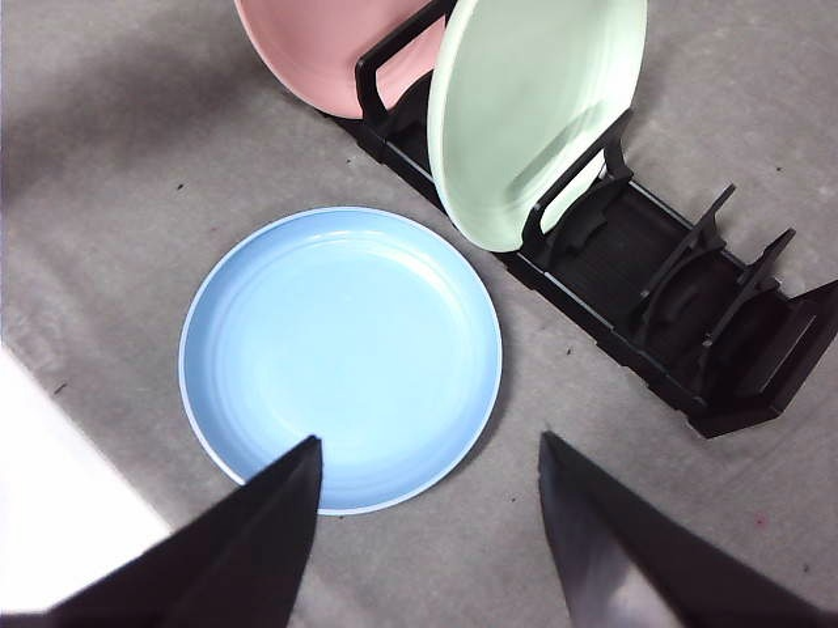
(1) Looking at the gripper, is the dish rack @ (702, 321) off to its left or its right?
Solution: Right
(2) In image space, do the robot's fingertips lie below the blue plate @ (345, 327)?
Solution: Yes
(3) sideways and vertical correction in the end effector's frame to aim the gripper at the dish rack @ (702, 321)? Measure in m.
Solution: 0.188 metres to the right, 0.082 metres down
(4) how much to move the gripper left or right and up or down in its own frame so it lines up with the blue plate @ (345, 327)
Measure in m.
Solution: 0.057 metres to the left, 0.082 metres down
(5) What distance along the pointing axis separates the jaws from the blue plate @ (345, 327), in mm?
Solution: 263 millimetres
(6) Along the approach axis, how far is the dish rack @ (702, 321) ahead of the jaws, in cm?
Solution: 27.5 centimetres
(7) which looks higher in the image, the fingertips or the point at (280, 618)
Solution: The fingertips
